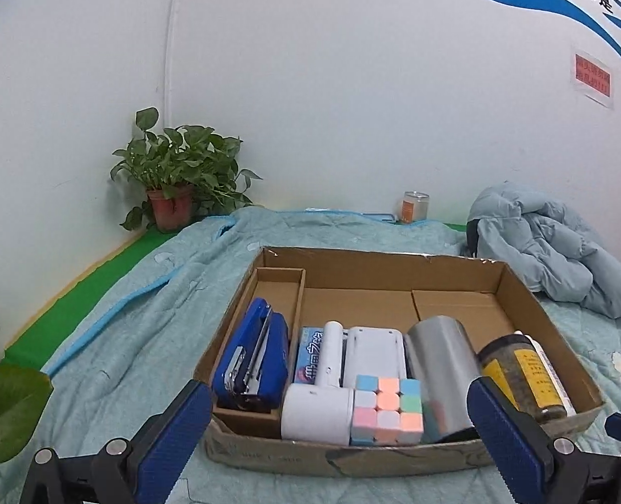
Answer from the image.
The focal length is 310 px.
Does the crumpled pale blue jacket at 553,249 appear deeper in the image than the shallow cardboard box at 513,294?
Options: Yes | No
Yes
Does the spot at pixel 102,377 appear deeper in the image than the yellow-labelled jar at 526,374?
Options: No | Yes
Yes
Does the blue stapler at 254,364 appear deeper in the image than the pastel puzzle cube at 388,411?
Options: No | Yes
Yes
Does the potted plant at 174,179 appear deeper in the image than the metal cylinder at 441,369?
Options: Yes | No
Yes
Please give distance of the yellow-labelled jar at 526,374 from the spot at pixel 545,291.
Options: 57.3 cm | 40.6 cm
40.6 cm
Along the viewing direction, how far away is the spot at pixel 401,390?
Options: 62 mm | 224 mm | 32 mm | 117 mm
224 mm
